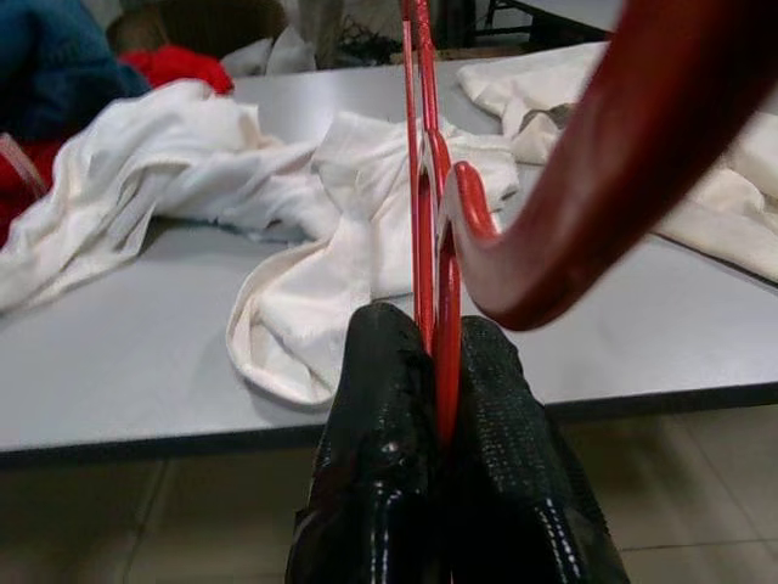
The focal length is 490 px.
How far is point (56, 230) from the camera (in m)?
0.311
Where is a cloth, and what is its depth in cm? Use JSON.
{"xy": [61, 73], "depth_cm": 41.0}
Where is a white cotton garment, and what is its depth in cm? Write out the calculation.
Position in the image: (185, 152)
Edges: (26, 211), (314, 146)
Size in pixels = sqrt((314 - 26)^2 + (211 - 146)^2) = 295 px
Real size ≈ 19.1 cm
Depth = focal length * real size / size in pixels = 490 * 19.1 / 295 = 31.7 cm
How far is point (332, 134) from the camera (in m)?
0.351
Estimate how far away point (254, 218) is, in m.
0.332
